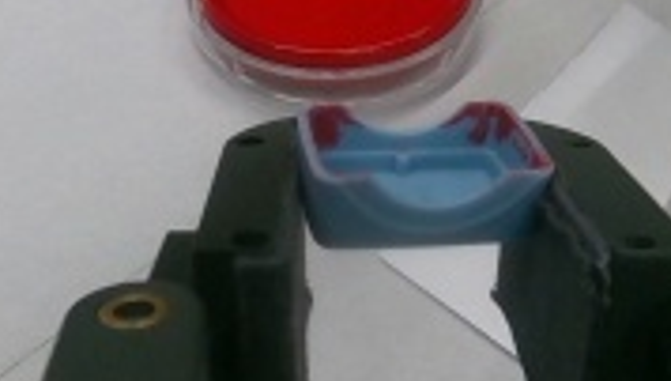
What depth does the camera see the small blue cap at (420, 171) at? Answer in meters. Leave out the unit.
0.08

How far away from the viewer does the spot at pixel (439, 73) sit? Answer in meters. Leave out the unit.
0.22

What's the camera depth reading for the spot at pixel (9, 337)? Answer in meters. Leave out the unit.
0.17

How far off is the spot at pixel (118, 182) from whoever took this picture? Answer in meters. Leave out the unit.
0.20

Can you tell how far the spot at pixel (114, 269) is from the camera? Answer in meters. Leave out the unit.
0.18

